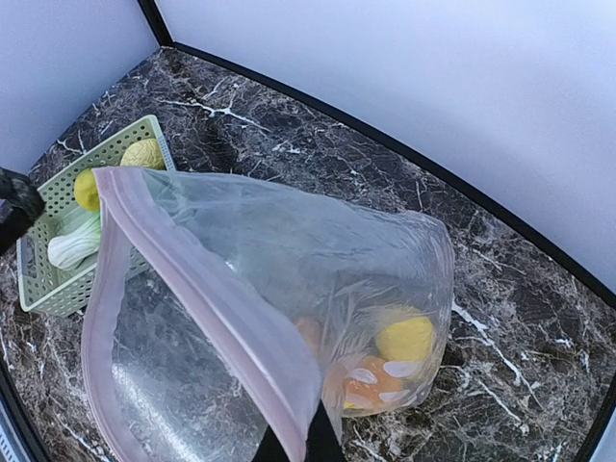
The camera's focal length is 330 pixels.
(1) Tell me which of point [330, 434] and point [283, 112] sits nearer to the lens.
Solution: point [330, 434]
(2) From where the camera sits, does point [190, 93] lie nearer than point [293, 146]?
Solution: nope
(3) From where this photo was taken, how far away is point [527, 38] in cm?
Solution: 22.5
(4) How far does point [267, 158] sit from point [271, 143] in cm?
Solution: 2.8
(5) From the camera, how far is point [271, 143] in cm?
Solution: 49.6
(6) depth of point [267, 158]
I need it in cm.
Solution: 48.5
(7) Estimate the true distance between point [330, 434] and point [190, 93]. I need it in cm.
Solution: 64.1
